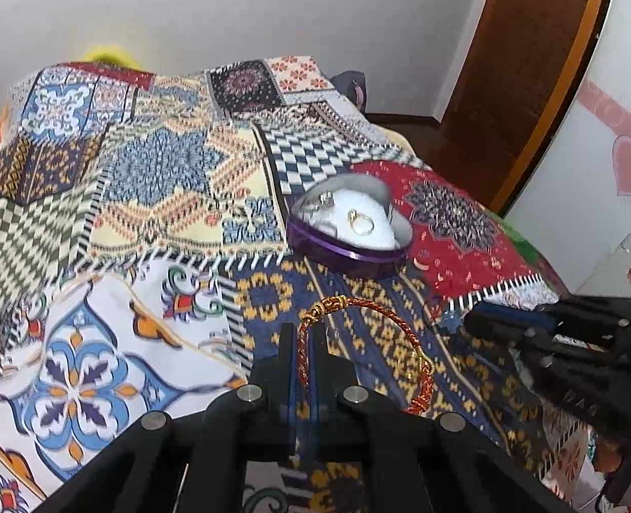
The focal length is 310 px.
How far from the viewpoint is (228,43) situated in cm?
109.3

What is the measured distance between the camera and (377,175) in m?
0.339

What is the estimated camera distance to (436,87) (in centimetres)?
182.5

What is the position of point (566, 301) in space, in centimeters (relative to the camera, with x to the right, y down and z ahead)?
(18.1, 3.3, 16.7)

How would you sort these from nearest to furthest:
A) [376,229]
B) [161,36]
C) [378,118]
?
[376,229], [161,36], [378,118]

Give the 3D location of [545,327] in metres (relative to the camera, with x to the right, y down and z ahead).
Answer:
(0.145, 0.044, 0.151)

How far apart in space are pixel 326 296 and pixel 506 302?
0.507ft

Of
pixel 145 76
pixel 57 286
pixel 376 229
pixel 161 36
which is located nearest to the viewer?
pixel 57 286

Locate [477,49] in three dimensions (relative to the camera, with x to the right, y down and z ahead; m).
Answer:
(1.064, -1.334, 1.476)

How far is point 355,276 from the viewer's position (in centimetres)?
23.9

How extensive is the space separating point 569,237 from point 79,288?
1.269 m

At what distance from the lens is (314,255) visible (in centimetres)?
24.5

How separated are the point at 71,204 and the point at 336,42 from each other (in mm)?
1537

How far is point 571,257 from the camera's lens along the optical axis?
834mm

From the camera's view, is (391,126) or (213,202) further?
(391,126)

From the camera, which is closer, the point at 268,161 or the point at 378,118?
the point at 268,161

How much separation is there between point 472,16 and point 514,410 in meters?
2.253

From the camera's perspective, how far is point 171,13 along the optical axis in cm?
86.4

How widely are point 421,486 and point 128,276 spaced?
0.654 feet

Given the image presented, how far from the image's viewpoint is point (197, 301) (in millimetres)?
198

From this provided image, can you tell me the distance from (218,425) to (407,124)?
7.357 feet

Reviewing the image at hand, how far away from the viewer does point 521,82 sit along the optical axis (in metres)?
1.288

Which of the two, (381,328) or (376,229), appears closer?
(381,328)
